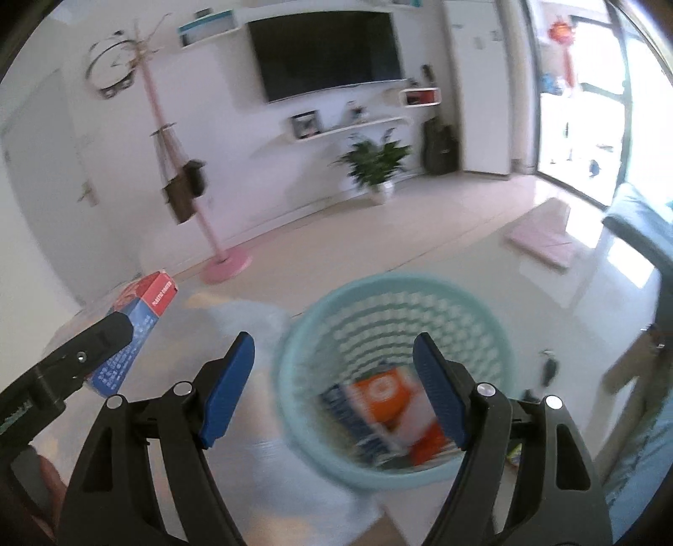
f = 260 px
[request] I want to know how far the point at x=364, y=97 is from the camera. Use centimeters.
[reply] 153.3 cm
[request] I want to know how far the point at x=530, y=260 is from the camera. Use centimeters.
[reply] 61.0 cm
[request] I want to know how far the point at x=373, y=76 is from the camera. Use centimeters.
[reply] 141.6 cm
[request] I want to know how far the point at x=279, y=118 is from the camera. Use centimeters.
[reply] 141.3 cm
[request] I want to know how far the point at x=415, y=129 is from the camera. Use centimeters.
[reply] 182.0 cm
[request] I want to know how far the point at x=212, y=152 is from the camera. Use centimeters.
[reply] 135.7 cm
